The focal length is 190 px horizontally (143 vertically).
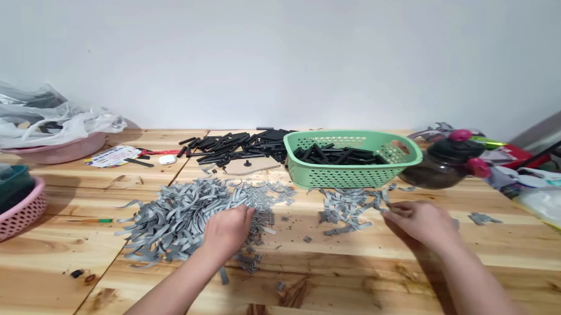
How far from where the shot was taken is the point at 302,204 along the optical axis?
1.460ft

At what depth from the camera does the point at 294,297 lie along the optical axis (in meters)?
0.27

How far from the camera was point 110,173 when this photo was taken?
0.49 metres

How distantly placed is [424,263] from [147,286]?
452mm

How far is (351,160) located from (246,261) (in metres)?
0.39

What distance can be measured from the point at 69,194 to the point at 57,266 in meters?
0.26

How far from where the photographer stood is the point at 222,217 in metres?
0.29

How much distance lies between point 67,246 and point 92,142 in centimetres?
47.5

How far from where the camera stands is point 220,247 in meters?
0.26

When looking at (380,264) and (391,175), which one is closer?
(380,264)

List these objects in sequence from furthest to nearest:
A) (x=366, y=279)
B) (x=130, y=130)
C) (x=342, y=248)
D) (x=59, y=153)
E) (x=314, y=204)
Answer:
(x=130, y=130)
(x=59, y=153)
(x=314, y=204)
(x=342, y=248)
(x=366, y=279)

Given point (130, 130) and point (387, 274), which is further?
point (130, 130)

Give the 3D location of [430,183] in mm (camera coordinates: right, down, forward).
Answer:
(353, 84, 531)

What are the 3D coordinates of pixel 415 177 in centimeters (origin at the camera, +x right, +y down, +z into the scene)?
(32.6, 6.7, 54.1)

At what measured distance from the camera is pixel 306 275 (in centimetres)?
30.3

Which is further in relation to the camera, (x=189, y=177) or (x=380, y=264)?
(x=189, y=177)

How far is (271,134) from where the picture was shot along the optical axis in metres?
0.75

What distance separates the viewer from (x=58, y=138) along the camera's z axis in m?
0.43

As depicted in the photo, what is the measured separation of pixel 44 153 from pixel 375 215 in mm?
928

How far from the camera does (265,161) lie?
0.58 meters

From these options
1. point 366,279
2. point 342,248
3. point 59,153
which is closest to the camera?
point 366,279

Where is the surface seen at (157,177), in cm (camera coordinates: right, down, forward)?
(-34.6, 7.3, 48.8)

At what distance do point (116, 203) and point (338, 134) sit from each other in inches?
24.45
